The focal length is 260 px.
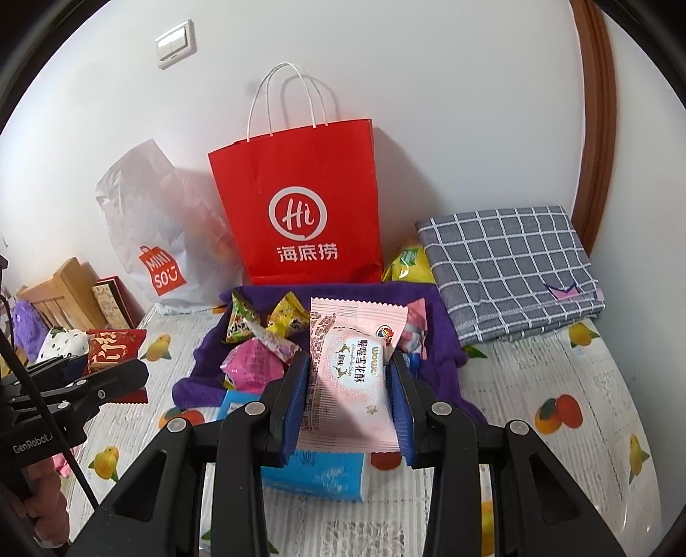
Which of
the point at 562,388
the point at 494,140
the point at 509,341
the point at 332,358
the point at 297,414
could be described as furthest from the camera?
the point at 494,140

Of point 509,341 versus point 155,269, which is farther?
point 155,269

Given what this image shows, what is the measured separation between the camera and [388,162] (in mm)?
409

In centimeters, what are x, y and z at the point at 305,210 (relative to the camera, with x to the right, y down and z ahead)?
(-5.9, -11.2, 34.9)

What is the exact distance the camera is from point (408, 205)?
1.487 ft

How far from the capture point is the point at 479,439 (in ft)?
0.217

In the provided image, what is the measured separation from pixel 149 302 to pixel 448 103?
930 mm

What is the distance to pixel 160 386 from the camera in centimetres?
32.0

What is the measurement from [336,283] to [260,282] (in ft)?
0.441

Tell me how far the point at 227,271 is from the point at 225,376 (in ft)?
0.625

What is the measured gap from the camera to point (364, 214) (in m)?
0.352

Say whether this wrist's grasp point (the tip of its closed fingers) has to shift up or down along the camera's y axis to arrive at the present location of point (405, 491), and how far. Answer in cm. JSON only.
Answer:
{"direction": "down", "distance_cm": 16.1}

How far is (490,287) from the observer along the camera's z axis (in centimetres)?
36.0

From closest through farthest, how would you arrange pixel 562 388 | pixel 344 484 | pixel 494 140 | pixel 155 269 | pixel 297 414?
pixel 297 414 → pixel 344 484 → pixel 562 388 → pixel 494 140 → pixel 155 269

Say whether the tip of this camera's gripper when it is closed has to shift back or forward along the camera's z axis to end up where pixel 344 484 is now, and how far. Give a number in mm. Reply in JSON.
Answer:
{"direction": "forward", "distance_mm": 43}

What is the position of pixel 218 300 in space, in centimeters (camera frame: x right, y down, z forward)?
(-23.5, 1.5, 44.1)

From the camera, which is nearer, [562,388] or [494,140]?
[562,388]

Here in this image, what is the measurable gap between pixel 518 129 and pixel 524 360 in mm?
398

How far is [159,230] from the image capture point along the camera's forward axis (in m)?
0.325

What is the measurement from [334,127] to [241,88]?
8.75 inches

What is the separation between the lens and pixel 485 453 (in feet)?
0.206

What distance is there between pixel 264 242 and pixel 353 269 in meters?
0.145

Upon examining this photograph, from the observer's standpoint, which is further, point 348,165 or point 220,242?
point 220,242

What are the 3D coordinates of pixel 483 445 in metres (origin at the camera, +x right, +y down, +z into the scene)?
(0.042, 0.047, 0.063)

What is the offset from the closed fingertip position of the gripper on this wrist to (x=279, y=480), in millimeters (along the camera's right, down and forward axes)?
(-60, 127, 51)

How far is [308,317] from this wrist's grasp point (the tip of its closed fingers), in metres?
0.248

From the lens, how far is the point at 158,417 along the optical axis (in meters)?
0.277
